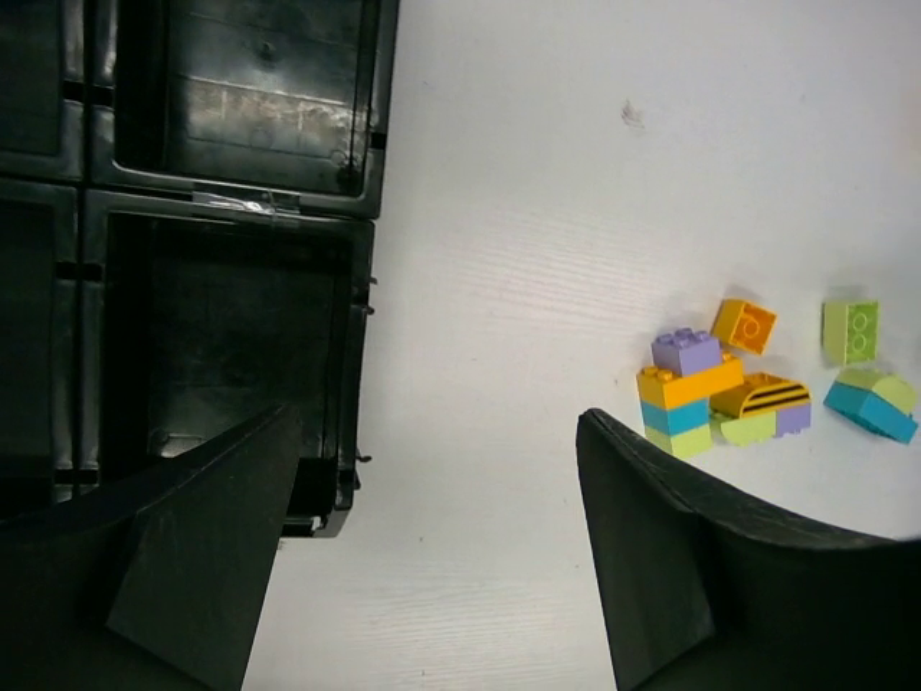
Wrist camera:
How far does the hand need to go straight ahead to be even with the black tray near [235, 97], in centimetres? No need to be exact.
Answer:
22 cm
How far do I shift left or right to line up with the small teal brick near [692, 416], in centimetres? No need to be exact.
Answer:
right 17 cm
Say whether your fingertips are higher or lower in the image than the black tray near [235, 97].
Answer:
lower
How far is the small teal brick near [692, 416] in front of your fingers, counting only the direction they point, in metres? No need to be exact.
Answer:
0.13 m
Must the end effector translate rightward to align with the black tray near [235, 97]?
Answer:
no
